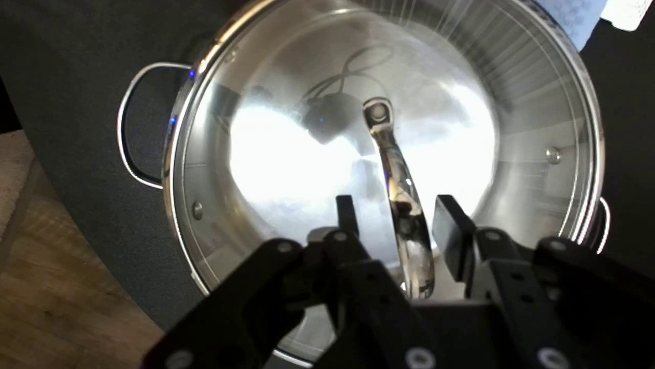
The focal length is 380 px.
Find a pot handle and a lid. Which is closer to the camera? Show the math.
Pot handle: pixel (151, 181), depth ≈ 23.8 cm
Lid: pixel (472, 65), depth ≈ 29.6 cm
Comparison: 23.8 < 29.6
Answer: pot handle
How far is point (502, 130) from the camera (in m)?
0.311
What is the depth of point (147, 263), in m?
0.352
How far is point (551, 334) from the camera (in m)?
0.075
